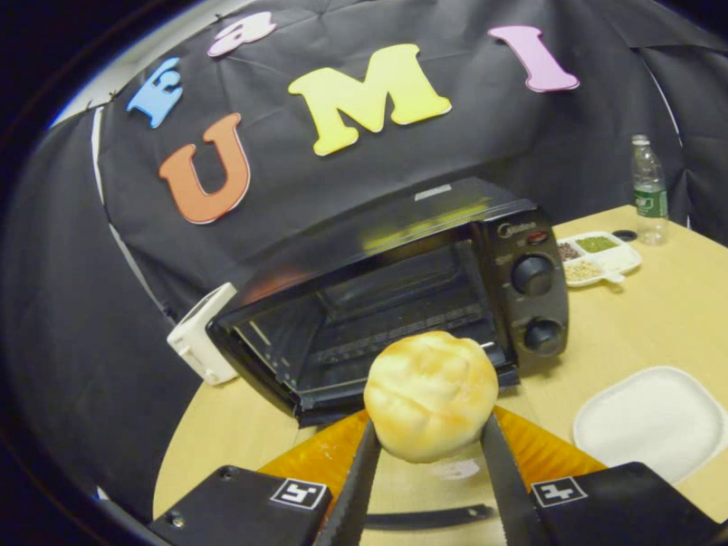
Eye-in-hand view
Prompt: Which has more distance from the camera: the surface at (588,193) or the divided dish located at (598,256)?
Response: the surface at (588,193)

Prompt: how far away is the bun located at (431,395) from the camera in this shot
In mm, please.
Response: 105mm

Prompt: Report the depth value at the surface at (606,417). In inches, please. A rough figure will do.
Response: 6in

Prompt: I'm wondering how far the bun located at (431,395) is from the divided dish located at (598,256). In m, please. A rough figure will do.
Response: 0.43m

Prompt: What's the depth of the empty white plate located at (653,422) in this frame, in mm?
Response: 120mm

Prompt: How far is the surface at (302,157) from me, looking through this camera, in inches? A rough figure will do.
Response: 27in

